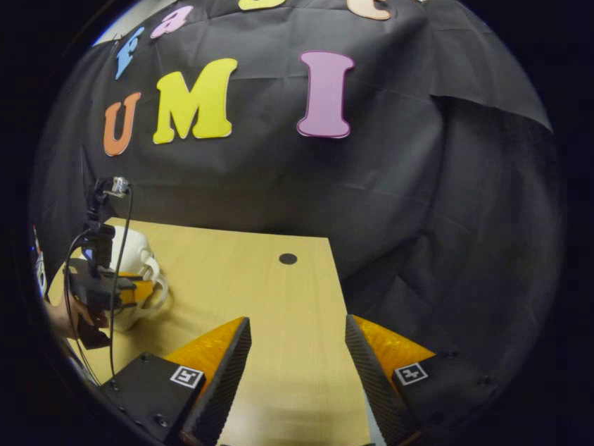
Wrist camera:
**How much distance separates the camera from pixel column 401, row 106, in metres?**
approx. 0.666 meters

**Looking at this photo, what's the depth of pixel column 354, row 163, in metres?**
approx. 0.761 meters

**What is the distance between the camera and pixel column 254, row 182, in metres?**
approx. 0.781 meters

